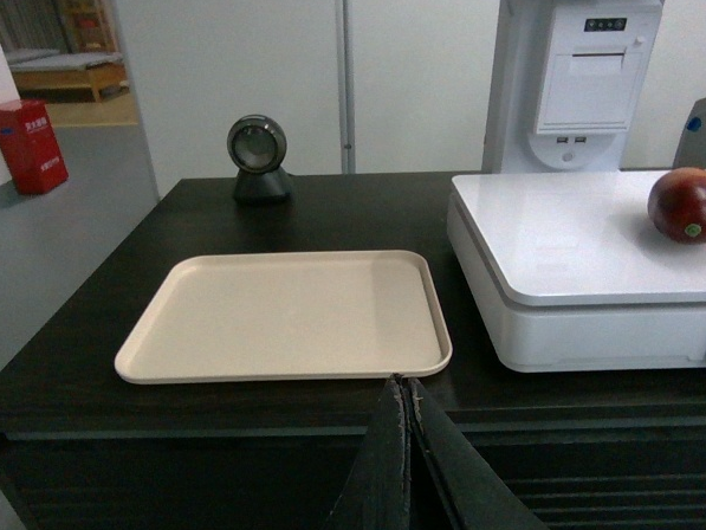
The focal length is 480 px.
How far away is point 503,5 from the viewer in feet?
2.044

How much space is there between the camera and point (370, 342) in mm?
454

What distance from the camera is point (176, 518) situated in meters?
0.434

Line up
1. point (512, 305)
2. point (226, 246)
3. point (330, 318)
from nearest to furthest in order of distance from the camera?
1. point (512, 305)
2. point (330, 318)
3. point (226, 246)

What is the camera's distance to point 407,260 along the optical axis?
0.585m

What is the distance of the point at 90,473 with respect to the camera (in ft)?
1.352

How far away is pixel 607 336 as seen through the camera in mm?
369

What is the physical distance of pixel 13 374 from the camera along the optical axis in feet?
1.424

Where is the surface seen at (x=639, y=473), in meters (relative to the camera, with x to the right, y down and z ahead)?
(0.247, 0.181, 0.402)

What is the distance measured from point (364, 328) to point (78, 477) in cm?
28.8

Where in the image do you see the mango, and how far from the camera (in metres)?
[688, 205], 0.394 metres

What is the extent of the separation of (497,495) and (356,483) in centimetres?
2.0

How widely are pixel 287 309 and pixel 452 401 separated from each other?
20.7 cm

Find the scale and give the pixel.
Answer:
[561, 240]

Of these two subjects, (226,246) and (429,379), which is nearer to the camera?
(429,379)

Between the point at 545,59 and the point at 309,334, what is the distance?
17.00 inches

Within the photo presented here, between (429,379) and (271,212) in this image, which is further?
(271,212)

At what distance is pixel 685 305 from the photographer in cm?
36.4

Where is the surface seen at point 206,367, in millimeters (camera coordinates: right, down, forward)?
(-134, 94, 432)
